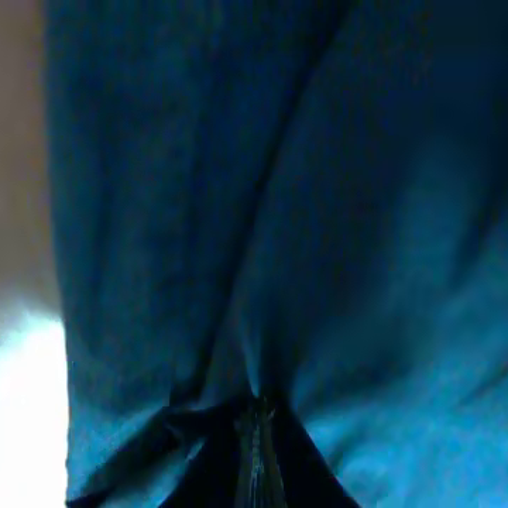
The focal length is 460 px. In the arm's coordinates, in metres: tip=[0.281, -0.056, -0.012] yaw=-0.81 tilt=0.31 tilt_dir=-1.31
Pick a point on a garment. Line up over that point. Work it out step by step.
Garment: at (380, 184)
Spot straight below the gripper: (238, 379)
Error right in the picture ≈ 0.032 m
Error up in the picture ≈ 0.040 m
Picture right, in the arm's axes = (cos(yaw), sin(yaw)) = (cos(-0.81), sin(-0.81)) = (0.689, -0.724)
Picture up, in the arm's axes = (-sin(yaw), cos(yaw)) = (0.724, 0.689)
Move = error right · picture right + error up · picture up = 0.032 · (0.689, -0.724) + 0.040 · (0.724, 0.689) = (0.051, 0.004) m
New position = tip + move = (0.281, -0.056) + (0.051, 0.004) = (0.332, -0.052) m
Length of the move = √(0.051² + 0.004²) = 0.051 m
Lined up before the move (within 0.02 m)? 0.051 ≥ 0.02, so no
